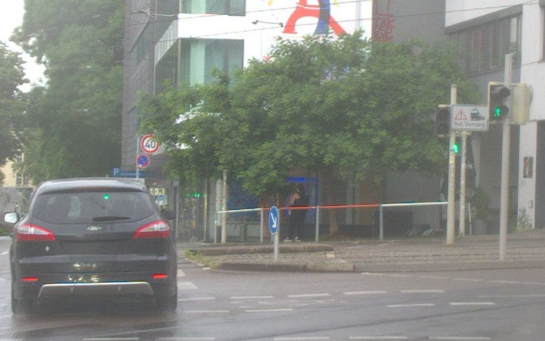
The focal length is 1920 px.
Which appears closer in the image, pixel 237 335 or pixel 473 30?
pixel 237 335

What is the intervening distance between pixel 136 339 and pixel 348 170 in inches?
1536

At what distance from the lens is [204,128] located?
2384 inches

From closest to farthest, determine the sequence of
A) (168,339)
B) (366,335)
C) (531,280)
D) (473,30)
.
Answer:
(366,335) → (168,339) → (531,280) → (473,30)

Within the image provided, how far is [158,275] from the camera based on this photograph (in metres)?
19.7

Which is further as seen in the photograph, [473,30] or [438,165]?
[473,30]

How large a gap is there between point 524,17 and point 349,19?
8.39 m

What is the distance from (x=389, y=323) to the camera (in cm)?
1923

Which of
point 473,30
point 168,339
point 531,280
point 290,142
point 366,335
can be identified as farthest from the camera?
point 473,30

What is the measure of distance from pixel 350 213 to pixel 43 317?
3665cm

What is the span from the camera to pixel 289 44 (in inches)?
2402

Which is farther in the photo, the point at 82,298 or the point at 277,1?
the point at 277,1

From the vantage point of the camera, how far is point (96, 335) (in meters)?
17.8

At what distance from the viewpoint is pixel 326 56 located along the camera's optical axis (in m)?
58.4

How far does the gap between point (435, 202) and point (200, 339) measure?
41.9 m

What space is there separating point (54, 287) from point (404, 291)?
531cm

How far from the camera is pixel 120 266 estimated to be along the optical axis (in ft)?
64.0

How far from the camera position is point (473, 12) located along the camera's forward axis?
196 ft

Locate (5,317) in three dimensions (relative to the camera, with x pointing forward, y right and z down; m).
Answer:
(19.41, -2.71, 1.49)

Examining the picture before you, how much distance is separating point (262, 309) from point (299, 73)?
32.7 m

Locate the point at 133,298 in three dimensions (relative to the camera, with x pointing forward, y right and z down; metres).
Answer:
(20.39, -1.48, 1.35)

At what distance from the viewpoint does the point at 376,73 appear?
2098 inches

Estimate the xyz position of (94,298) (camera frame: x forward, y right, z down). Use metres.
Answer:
(20.33, -1.89, 1.35)
